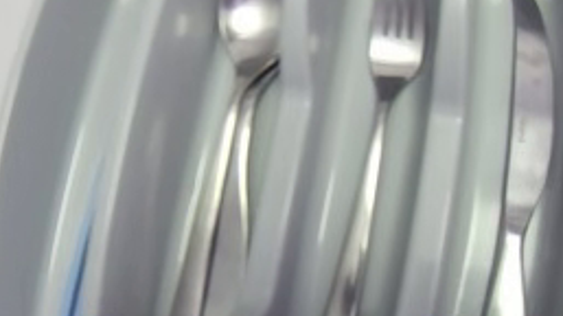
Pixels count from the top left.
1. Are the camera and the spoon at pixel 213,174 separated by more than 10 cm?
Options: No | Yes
Yes
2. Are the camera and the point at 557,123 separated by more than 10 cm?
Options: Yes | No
Yes
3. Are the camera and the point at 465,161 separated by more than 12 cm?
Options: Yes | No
Yes
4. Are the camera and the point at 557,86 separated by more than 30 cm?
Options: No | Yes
No
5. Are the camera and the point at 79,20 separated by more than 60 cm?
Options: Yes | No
No
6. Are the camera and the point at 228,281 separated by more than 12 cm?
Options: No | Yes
Yes
